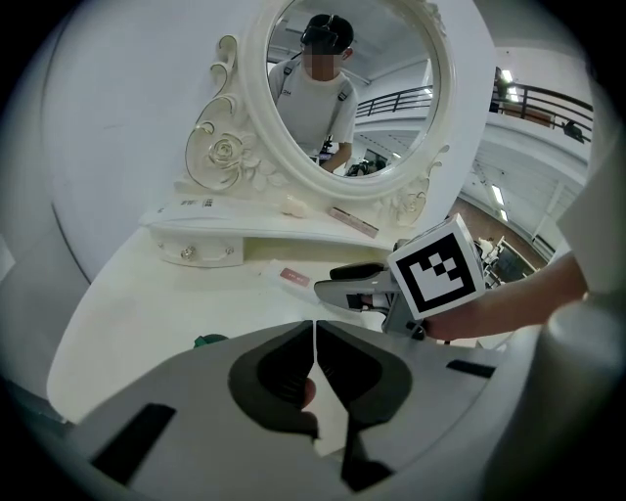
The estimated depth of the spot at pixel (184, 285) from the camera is 19.2 centimetres.
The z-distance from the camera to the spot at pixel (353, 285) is 16.3 centimetres.
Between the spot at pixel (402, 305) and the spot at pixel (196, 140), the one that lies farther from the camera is the spot at pixel (196, 140).
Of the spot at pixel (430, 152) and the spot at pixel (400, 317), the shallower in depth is the spot at pixel (400, 317).
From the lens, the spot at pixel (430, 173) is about 35.6 centimetres away.
